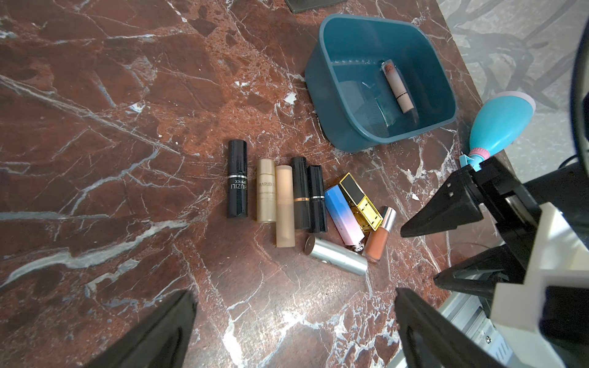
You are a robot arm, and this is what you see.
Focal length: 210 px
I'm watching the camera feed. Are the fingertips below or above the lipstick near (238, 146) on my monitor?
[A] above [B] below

B

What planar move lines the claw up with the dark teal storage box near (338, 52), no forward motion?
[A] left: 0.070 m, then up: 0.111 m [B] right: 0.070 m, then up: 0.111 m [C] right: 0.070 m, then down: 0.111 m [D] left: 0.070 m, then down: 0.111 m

B

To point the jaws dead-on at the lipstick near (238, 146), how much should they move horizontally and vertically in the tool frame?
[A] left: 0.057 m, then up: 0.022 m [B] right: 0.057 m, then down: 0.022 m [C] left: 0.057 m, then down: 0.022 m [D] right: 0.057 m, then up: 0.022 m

A

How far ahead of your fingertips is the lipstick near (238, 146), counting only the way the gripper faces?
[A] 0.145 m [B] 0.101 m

A

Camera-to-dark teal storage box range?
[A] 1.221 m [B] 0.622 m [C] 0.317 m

C

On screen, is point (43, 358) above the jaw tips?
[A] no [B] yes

A

